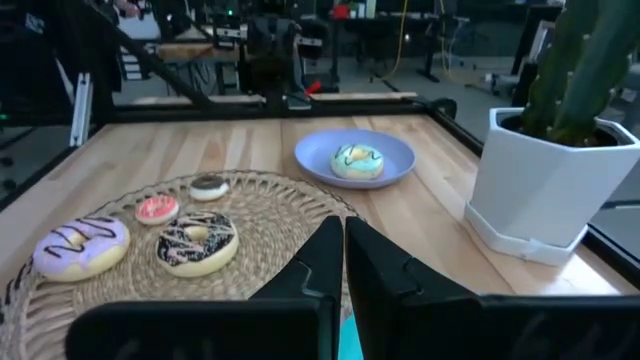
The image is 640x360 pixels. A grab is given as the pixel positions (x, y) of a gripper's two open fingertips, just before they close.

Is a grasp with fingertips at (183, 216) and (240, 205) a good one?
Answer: No

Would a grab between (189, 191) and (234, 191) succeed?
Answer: Yes

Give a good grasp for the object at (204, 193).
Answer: [[182, 199], [235, 190]]

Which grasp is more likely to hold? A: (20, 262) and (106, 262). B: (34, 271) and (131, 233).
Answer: B

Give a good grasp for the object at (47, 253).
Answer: [[35, 279], [134, 238]]

